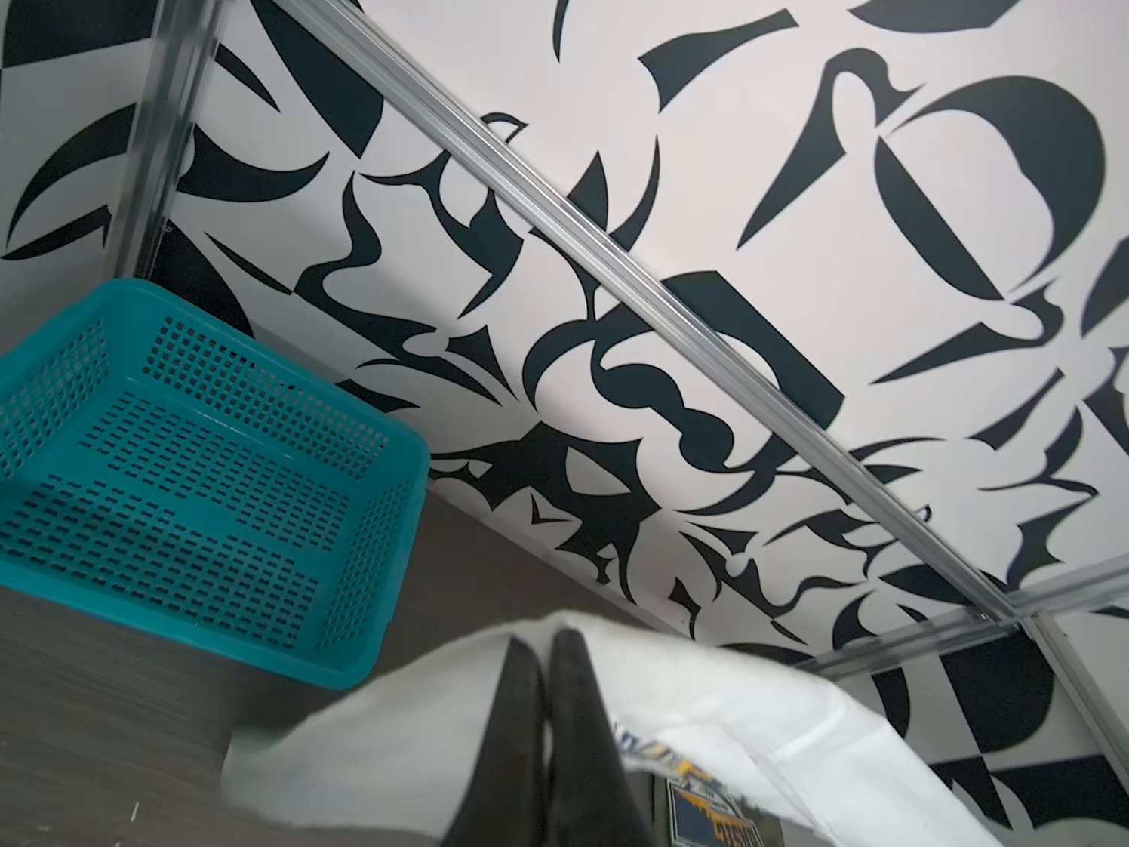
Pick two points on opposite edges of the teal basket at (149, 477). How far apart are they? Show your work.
True size ≈ 27.1 cm
Opposite edges: (103, 617), (203, 313)
Size in the image = √((203 - 103)² + (617 - 313)²) = 320 px
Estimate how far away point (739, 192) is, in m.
0.470
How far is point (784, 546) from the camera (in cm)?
74.9
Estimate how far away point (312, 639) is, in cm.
51.5
